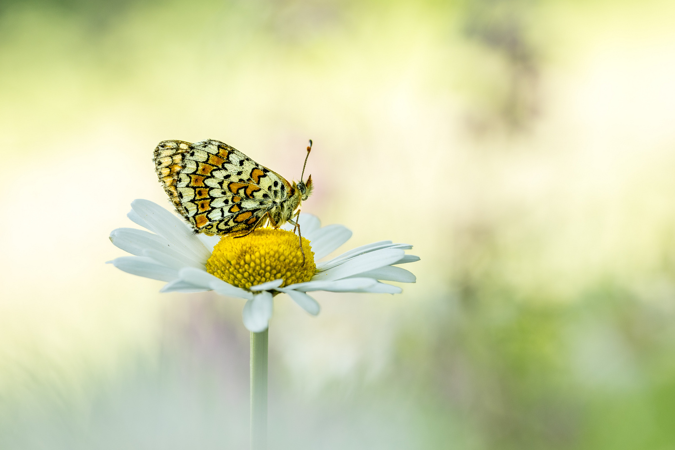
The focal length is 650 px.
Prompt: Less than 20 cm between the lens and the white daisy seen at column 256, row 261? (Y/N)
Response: Y

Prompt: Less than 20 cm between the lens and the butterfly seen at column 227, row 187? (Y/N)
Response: Y

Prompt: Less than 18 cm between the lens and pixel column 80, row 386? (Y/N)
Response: Y

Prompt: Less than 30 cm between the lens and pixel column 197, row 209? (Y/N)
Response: Y

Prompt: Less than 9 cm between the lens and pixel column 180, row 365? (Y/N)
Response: N

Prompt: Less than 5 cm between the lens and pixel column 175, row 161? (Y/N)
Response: N

